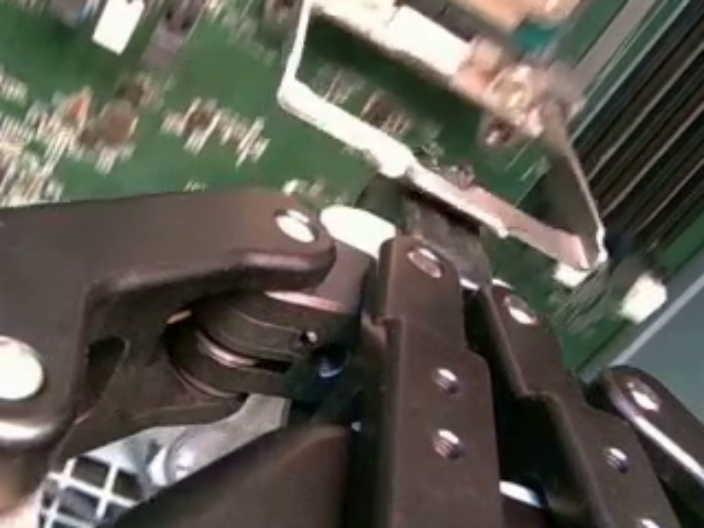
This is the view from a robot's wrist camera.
**Question:** Between pixel (522, 443) and pixel (408, 1), what's the distance?
1. 109 millimeters 2. 56 millimeters 3. 214 millimeters
**Answer:** 1

**Question:** Of pixel (366, 40) and pixel (245, 485), which has the smaller depth?
1. pixel (366, 40) 2. pixel (245, 485)
**Answer:** 2

**Question:** Find the distance between pixel (562, 18) and the camera.
1. 180 millimeters 2. 418 millimeters 3. 275 millimeters 4. 118 millimeters
**Answer:** 1

**Question:** In this picture, how far from the camera is pixel (357, 518)?
1. 108 millimeters 2. 75 millimeters
**Answer:** 2

